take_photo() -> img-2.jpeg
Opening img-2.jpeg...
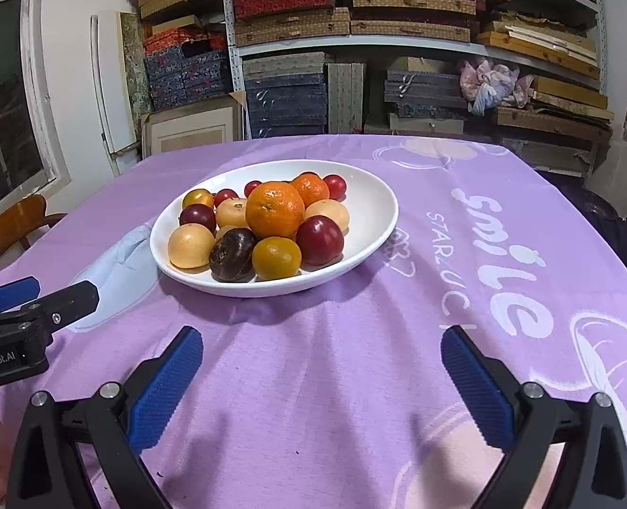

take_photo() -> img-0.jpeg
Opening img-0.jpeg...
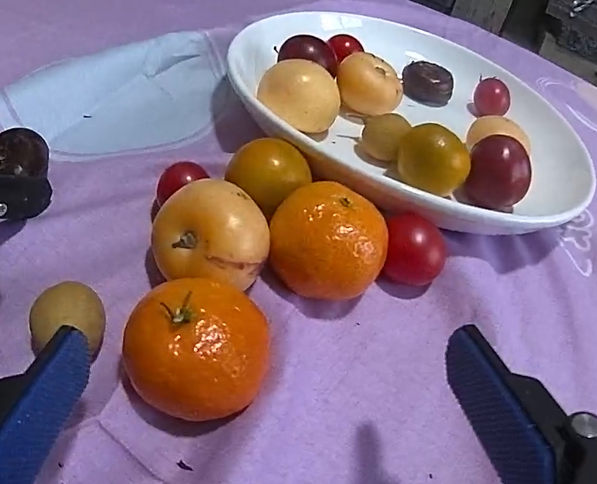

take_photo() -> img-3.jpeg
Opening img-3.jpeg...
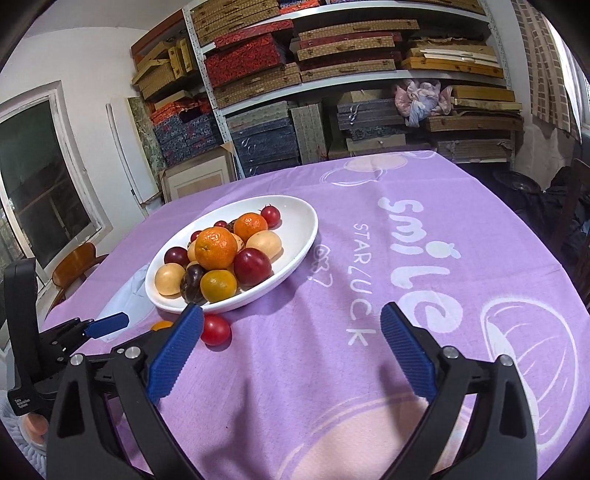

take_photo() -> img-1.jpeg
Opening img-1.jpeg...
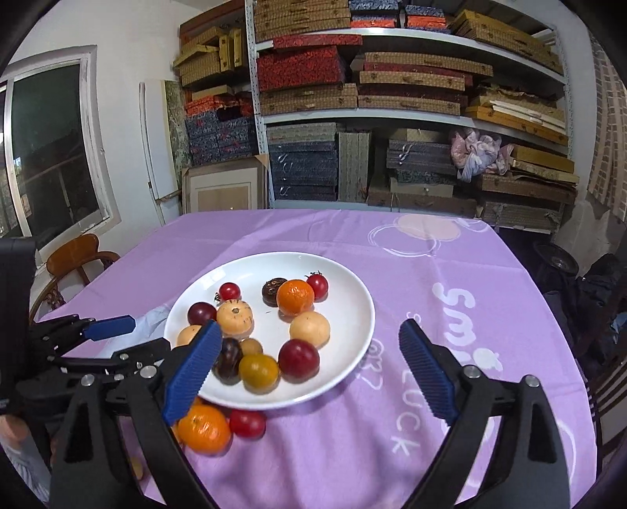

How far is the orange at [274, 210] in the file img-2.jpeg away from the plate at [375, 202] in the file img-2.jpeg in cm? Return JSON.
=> {"answer_cm": 13.1}
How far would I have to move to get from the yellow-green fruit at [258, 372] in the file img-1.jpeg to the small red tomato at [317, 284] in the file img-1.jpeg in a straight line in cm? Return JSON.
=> {"answer_cm": 14.6}
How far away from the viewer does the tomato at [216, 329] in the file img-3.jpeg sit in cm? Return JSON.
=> {"answer_cm": 19.2}
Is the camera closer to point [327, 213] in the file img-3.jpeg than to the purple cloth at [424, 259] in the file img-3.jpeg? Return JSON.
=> {"answer": false}
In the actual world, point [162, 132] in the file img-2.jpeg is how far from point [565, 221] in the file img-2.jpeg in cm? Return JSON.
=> {"answer_cm": 166.3}
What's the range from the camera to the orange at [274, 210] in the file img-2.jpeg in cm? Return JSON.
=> {"answer_cm": 22.0}
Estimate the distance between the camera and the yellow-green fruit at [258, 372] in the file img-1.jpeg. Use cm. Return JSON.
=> {"answer_cm": 19.9}
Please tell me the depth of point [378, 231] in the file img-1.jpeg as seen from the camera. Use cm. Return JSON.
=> {"answer_cm": 50.9}
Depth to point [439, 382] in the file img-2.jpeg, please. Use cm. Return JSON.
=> {"answer_cm": 16.1}
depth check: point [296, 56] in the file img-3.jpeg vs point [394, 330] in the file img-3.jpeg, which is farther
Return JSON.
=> {"answer": "point [296, 56] in the file img-3.jpeg"}
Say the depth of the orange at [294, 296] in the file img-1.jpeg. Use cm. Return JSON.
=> {"answer_cm": 27.6}
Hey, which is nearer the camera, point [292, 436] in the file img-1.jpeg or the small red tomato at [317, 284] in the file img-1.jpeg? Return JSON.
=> {"answer": "point [292, 436] in the file img-1.jpeg"}
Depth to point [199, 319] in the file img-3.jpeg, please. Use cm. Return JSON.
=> {"answer_cm": 10.3}
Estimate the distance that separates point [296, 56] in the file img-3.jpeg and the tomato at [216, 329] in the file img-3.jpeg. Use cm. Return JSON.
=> {"answer_cm": 135.8}
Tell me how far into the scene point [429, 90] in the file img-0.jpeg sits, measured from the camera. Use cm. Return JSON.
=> {"answer_cm": 31.0}
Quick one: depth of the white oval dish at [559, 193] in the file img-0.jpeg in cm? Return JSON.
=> {"answer_cm": 25.0}
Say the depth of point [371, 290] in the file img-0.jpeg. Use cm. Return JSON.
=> {"answer_cm": 19.6}
